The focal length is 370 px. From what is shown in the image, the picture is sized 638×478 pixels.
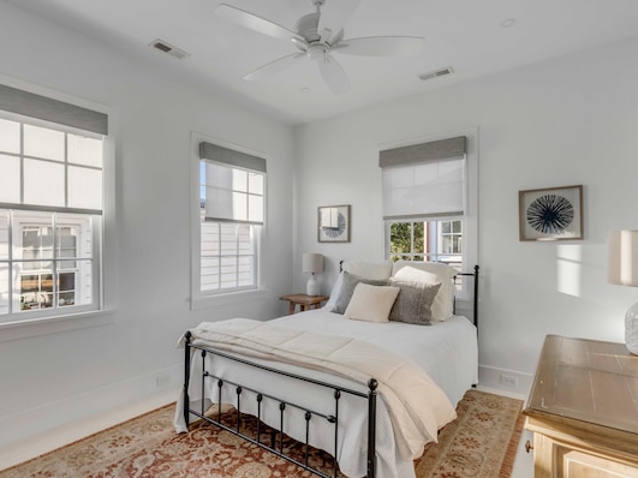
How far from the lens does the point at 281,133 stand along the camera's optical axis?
15.6ft

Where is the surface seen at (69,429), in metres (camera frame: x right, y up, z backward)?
(-1.80, -1.37, -2.55)

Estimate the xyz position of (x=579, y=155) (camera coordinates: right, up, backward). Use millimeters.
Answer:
(2149, 689, -3143)

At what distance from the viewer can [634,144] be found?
2.95 metres

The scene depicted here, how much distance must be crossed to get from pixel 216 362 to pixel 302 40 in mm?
2177

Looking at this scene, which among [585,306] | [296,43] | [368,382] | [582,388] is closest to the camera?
[582,388]

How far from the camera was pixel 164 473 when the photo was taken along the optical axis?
2.09 metres

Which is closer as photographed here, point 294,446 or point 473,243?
point 294,446

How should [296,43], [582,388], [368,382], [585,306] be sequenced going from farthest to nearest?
[585,306] > [296,43] > [368,382] > [582,388]

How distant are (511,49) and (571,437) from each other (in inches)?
119

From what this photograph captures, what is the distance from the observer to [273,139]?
4620 mm

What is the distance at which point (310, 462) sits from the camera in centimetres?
222

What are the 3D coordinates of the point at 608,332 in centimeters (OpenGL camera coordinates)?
(229, -74, -301)

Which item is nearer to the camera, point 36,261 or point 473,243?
point 36,261

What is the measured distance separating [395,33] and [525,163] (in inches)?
64.4

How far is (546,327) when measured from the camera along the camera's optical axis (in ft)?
10.7

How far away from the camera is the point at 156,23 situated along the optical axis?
2.64 m

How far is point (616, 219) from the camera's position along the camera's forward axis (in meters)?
2.99

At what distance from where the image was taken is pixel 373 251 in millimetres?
4231

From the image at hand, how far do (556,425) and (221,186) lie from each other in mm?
3515

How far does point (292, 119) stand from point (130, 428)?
147 inches

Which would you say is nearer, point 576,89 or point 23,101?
point 23,101

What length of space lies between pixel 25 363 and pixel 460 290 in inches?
143
